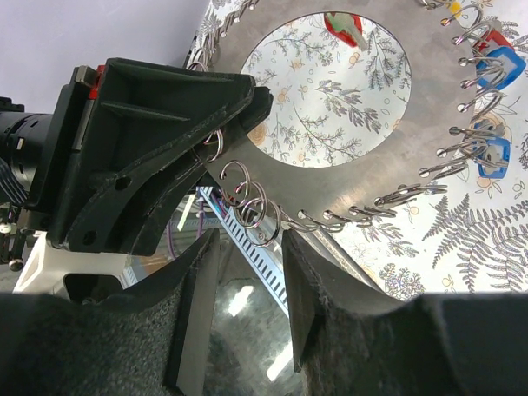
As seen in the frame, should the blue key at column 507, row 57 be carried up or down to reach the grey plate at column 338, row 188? down
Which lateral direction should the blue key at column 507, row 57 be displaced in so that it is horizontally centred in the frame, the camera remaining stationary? left
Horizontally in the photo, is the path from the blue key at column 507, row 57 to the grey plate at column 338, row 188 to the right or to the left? left
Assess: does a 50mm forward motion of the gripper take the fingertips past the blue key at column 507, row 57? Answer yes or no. no
